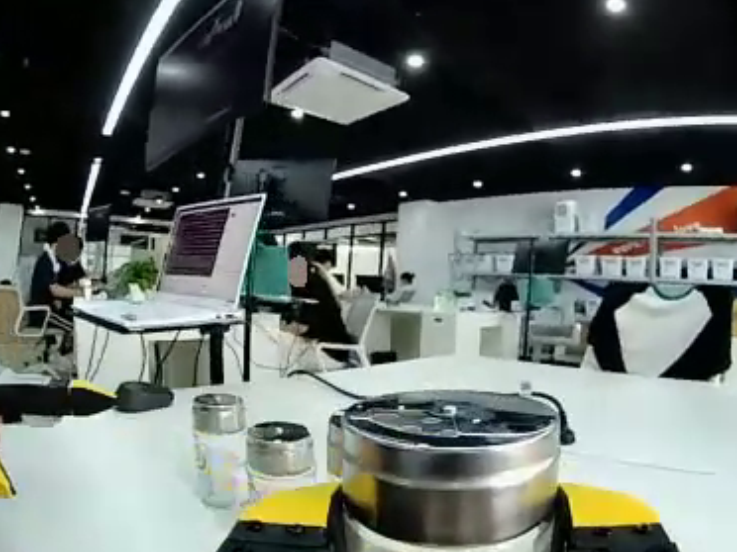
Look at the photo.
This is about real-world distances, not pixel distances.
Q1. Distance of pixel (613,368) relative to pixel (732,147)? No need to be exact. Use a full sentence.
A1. The segment joining pixel (732,147) and pixel (613,368) has a length of 15 feet.

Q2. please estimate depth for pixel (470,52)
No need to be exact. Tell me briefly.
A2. Pixel (470,52) appears at a camera distance of 10 feet.

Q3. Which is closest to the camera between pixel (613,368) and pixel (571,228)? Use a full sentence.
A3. Checking pixel (613,368) against pixel (571,228), the one with less depth is pixel (613,368).

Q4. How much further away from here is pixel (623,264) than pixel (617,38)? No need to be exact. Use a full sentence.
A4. Taking pixel (617,38) as the reference, pixel (623,264) is farther away by 6 feet.

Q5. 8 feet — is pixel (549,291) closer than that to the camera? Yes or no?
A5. no

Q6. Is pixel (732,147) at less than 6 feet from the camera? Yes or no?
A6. no

